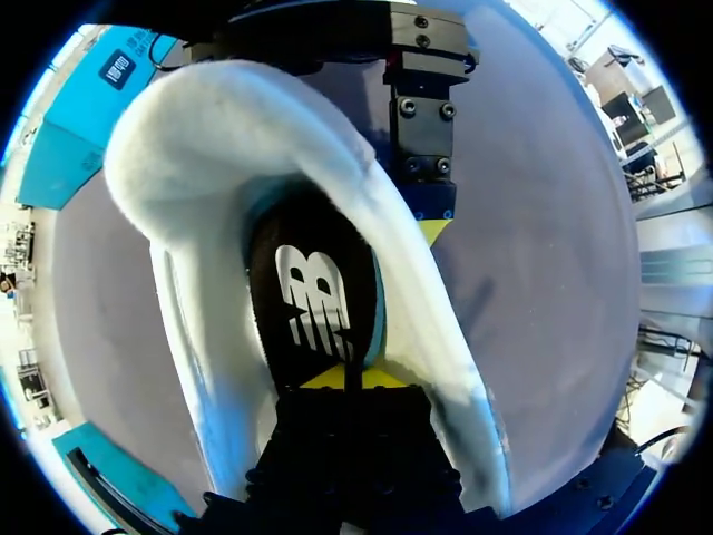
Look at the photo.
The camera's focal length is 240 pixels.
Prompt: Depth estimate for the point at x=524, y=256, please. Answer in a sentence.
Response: The point at x=524, y=256 is at a depth of 5.2 inches.

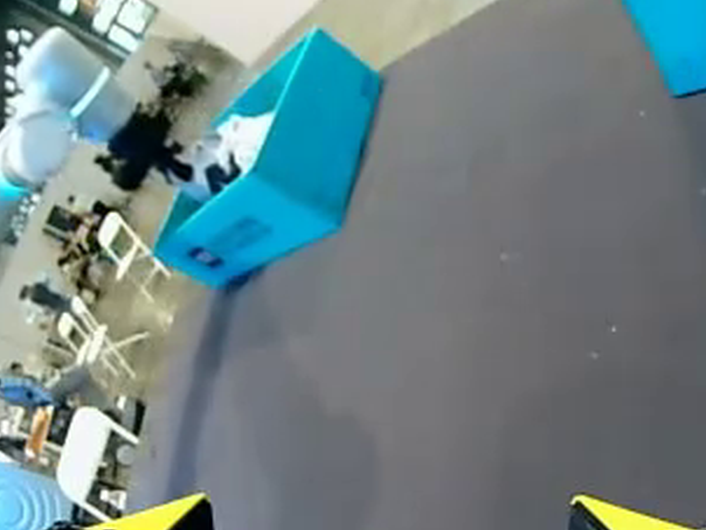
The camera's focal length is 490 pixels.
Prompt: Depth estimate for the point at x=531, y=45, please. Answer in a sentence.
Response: The point at x=531, y=45 is at a depth of 19.6 inches.

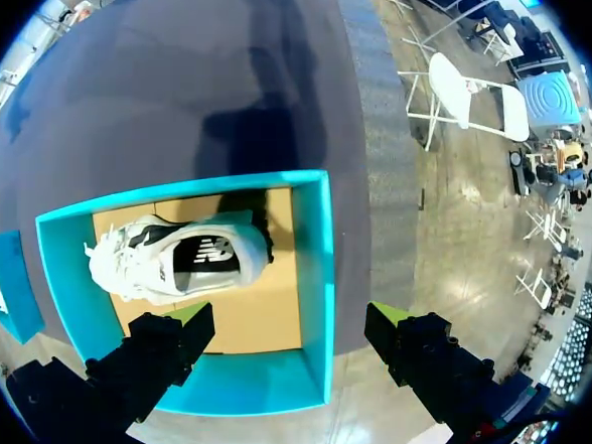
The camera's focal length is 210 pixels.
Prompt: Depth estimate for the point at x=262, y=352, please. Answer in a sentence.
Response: The point at x=262, y=352 is at a depth of 12.8 inches.

